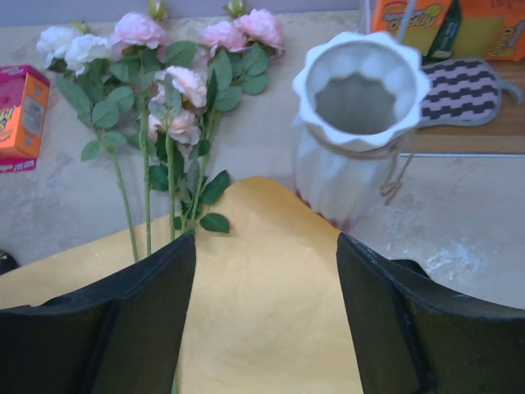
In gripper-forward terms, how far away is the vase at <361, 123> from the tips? 0.105 m
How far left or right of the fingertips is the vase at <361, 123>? 0.066 m right
